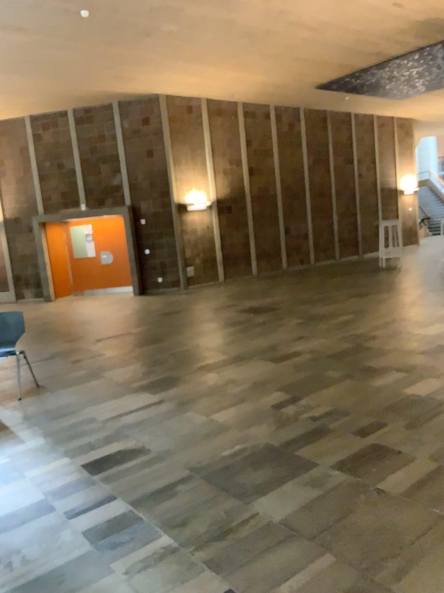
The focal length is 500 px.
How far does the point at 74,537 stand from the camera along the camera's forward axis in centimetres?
248

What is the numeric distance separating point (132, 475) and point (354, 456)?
1371 mm

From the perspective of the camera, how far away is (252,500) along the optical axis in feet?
8.76

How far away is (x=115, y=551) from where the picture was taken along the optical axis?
7.71 feet

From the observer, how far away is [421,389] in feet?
13.2

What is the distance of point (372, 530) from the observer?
2.33m

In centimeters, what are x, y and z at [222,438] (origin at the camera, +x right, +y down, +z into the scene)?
(-1, 101, 349)

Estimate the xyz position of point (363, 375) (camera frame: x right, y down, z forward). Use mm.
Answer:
(1275, 731, 4512)

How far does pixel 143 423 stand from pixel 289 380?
1.45 metres

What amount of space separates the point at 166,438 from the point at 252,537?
134 cm

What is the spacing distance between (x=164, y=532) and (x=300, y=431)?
1.35 m

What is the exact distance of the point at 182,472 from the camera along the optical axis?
304 cm

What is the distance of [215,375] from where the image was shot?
492 centimetres

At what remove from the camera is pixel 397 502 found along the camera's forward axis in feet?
8.28

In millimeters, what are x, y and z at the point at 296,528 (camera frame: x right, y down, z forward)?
(353, 1125, 2395)

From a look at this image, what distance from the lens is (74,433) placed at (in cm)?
381
